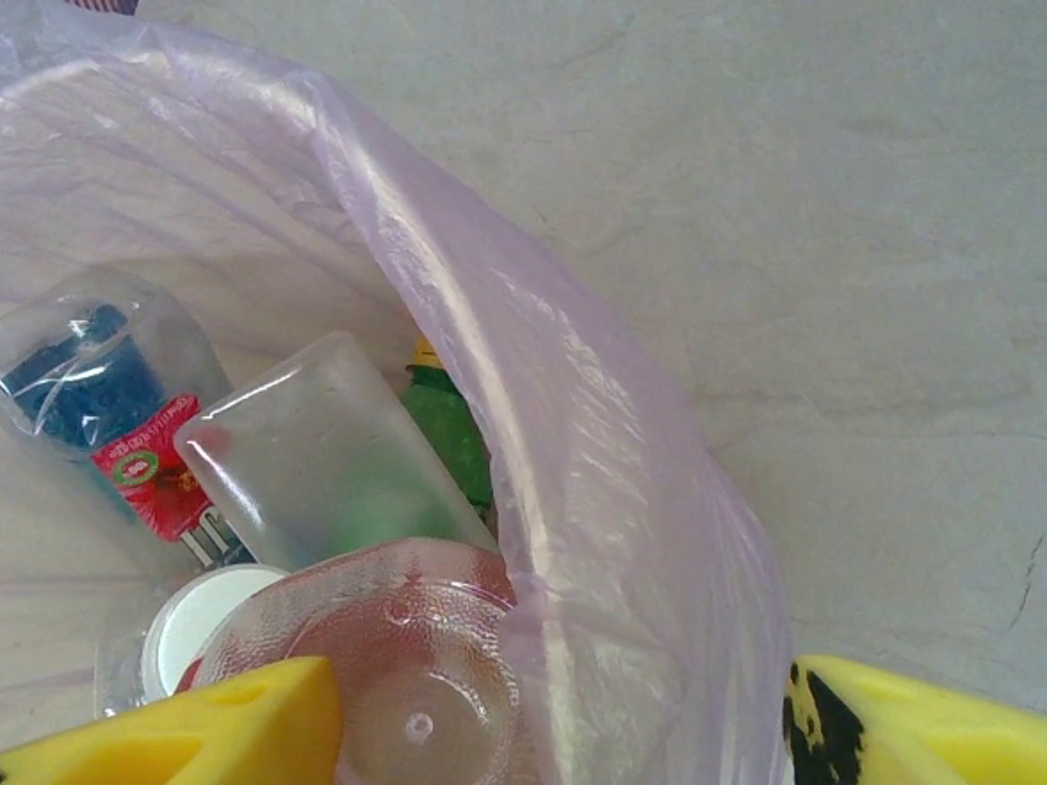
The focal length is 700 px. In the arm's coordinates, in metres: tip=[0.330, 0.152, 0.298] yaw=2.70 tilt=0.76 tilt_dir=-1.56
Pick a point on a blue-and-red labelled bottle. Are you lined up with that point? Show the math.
Blue-and-red labelled bottle: at (104, 383)
Where the gripper would land if it went straight down: (560, 693)
Gap right in the image: about -0.166 m
Gap up in the image: about 0.073 m
Image right, in the arm's axes = (cos(yaw), sin(yaw)) = (cos(2.70), sin(2.70)) = (-0.904, 0.427)
Image up, in the arm's axes = (-sin(yaw), cos(yaw)) = (-0.427, -0.904)
Move = gap right * image right + gap up * image up = -0.166 * (-0.904, 0.427) + 0.073 * (-0.427, -0.904) = (0.119, -0.137) m
Target = tip + move = (0.330, 0.152) + (0.119, -0.137) = (0.449, 0.015) m
Distance to move = sqrt(0.119^2 + (-0.137)^2) = 0.181 m
Lined up (within 0.02 m)? 0.181 >= 0.02, so no
